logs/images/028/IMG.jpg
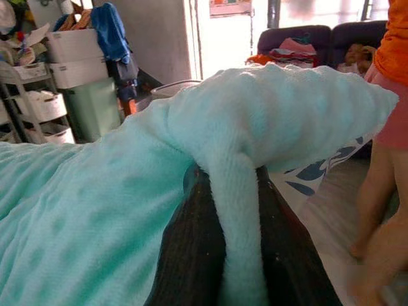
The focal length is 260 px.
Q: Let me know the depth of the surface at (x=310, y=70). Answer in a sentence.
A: It's roughly 0.127 m from the lens.
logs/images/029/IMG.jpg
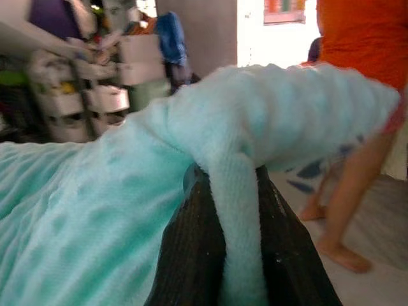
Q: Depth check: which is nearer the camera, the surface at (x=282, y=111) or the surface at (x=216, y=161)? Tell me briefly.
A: Looks like the surface at (x=216, y=161).
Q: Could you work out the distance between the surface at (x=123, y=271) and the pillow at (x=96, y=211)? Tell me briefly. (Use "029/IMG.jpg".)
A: Just about 0.027 m.
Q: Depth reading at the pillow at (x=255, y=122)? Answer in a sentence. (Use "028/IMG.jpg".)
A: The camera is 0.088 m from the pillow at (x=255, y=122).
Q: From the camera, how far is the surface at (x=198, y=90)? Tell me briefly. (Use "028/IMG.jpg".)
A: About 0.105 m from the camera.
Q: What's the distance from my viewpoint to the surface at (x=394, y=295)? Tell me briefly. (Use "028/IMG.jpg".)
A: 0.870 m.
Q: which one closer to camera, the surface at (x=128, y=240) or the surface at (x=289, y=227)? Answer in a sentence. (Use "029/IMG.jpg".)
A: That's the surface at (x=289, y=227).
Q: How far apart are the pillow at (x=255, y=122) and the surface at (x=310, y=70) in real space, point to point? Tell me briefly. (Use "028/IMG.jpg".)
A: About 0.061 m, straight-line.
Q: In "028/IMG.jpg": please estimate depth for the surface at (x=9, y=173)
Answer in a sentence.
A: The surface at (x=9, y=173) sits about 0.165 m away.
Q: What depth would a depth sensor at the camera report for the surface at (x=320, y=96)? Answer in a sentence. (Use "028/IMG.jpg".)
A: It's 0.115 m away.
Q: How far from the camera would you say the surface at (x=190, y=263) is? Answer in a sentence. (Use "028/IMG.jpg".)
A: It's about 0.054 m away.
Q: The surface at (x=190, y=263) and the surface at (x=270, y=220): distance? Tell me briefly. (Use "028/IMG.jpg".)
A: 0.021 m or so.
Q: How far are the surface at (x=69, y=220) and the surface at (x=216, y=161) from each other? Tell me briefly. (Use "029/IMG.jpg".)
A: Roughly 0.071 m.
